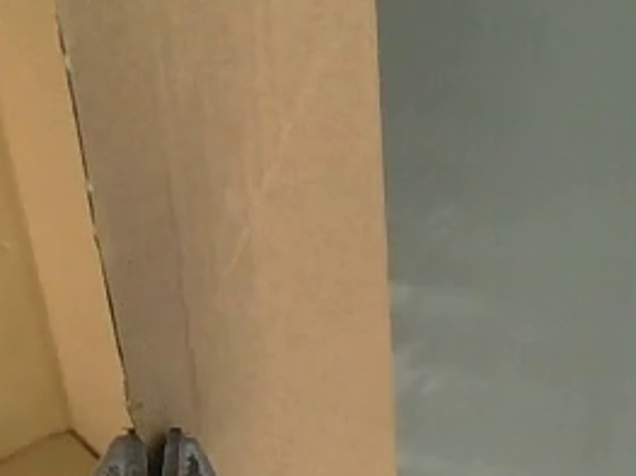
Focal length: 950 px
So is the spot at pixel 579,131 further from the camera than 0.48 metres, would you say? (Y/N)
N
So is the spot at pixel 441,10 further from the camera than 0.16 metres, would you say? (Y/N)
Y
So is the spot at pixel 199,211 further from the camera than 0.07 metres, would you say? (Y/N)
Y
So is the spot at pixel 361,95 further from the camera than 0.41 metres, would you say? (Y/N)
N
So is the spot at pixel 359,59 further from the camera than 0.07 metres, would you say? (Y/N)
Y
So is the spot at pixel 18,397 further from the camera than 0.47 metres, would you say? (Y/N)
N
